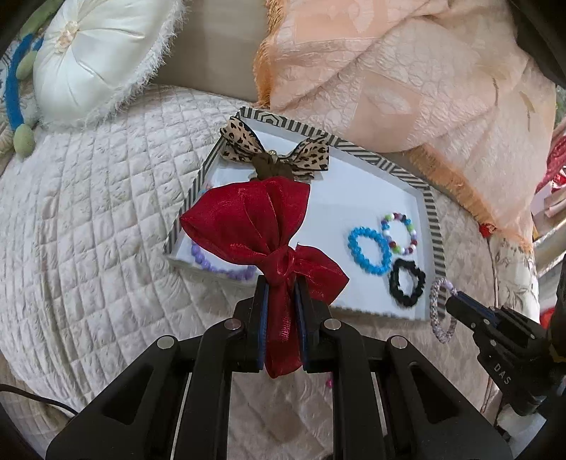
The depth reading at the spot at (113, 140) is 24 centimeters.
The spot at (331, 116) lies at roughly 32 centimeters from the camera.
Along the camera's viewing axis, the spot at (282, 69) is 27 centimeters out.
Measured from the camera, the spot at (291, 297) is 11 centimeters away.
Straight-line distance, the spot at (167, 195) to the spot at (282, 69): 25 centimeters.
